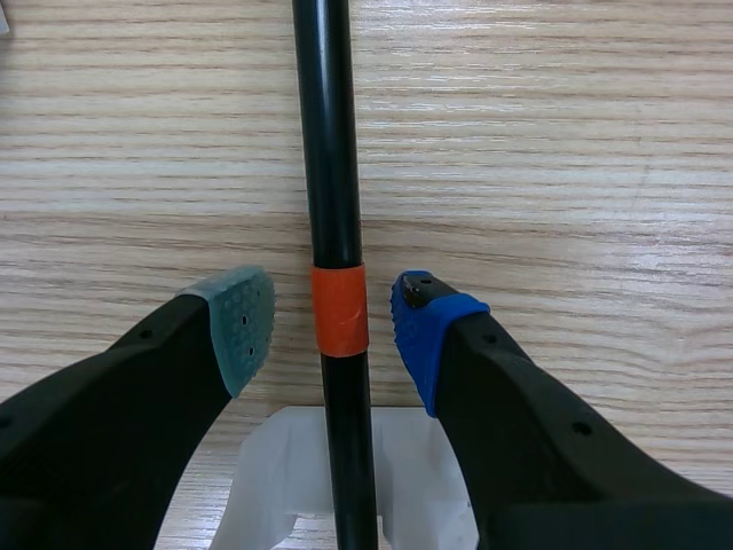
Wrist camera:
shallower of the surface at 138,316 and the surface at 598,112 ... the surface at 598,112
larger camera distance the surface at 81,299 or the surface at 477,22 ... the surface at 81,299
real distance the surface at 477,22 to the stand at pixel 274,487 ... 135 millimetres
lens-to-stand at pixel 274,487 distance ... 127 millimetres
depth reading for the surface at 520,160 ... 119 millimetres
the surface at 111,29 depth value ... 110 millimetres
